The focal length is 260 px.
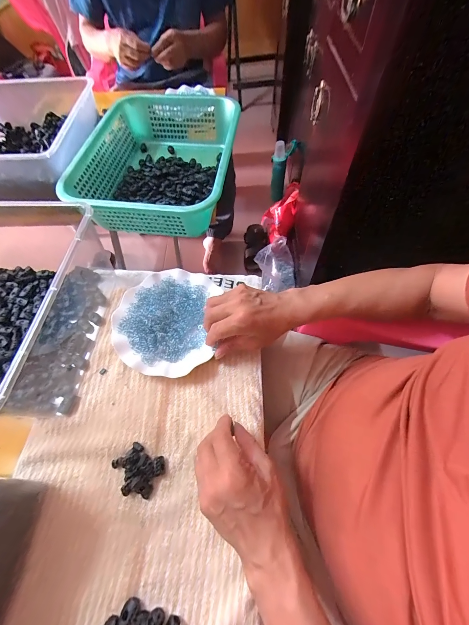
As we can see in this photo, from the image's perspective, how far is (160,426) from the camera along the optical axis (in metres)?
0.364

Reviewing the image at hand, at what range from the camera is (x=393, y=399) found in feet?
0.917

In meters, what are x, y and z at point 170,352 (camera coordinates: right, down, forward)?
(-0.096, 0.060, 0.396)

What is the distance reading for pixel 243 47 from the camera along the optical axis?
2.030m

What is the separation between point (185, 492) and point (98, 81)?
1456 mm

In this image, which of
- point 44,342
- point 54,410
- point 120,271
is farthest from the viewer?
point 120,271

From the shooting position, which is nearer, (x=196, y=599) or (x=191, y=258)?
(x=196, y=599)

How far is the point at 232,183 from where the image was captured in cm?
100.1

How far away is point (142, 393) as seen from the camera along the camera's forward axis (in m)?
0.387

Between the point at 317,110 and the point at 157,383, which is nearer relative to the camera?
the point at 157,383

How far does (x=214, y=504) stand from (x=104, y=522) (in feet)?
0.540

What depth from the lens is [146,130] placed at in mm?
666

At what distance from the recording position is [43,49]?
59.43 inches

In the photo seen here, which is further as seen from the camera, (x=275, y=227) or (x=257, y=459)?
(x=275, y=227)

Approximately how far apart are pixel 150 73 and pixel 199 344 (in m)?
1.020

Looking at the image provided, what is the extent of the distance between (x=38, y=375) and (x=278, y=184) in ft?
3.972

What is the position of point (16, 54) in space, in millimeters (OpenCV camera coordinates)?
(-1279, -1512, 1551)

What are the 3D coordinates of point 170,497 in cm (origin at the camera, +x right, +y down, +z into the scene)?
(-7.9, 22.7, 32.5)

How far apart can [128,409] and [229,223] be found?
2.857 feet

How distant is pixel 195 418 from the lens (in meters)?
0.367

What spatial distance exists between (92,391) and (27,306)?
19.6 centimetres

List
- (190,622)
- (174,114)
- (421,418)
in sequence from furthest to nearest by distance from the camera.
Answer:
(174,114), (190,622), (421,418)

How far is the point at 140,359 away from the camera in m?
0.389
